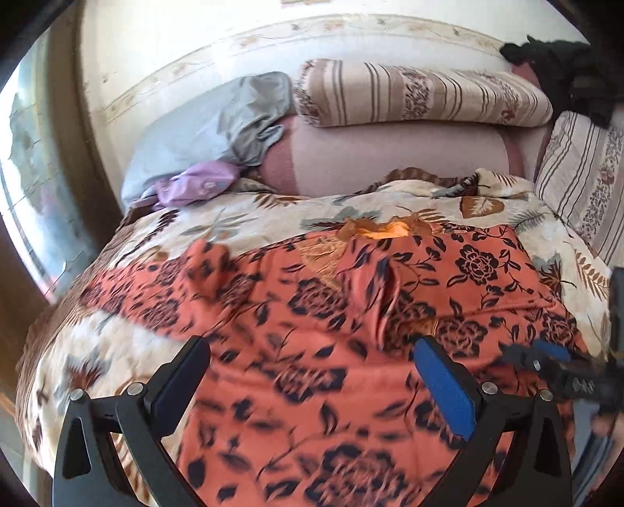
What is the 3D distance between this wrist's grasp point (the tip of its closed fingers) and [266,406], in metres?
0.110

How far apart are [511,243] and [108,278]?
77.1 cm

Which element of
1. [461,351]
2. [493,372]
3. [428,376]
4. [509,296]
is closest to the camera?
[428,376]

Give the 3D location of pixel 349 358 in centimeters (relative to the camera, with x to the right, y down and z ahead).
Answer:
(3.5, 8.4, 20.9)

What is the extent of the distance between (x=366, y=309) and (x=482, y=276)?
0.169 m

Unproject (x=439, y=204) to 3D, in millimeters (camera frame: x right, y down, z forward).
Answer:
(264, -132, 431)

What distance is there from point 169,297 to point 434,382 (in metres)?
0.353

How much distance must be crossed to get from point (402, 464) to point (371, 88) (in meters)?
0.571

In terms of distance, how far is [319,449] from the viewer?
14.7cm

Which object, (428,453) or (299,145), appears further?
(299,145)

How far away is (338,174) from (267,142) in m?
0.201

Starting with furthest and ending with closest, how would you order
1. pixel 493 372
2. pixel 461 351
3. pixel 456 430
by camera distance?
pixel 461 351
pixel 493 372
pixel 456 430

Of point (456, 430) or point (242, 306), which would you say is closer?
point (456, 430)

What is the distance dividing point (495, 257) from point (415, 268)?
5.29 inches

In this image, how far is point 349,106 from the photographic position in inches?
16.68

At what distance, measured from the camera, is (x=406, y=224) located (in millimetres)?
369

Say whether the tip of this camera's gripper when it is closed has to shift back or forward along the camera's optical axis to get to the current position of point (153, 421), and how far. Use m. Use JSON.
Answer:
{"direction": "back", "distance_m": 0.078}

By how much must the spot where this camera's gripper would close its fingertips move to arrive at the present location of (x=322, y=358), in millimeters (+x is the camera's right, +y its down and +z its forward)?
(11, 51, 85)

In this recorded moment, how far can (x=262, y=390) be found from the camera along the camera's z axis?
193mm

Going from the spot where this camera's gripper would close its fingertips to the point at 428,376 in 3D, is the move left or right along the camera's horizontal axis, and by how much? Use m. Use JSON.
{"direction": "right", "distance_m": 0.051}

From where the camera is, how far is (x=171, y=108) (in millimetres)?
670

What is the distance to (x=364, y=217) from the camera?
1.433ft

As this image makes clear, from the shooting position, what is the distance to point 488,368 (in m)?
0.157

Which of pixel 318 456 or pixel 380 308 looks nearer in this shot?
pixel 318 456

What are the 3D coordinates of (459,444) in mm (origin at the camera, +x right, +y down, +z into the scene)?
(117, 140, 123)

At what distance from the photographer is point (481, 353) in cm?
18.3

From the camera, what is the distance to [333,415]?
171 mm
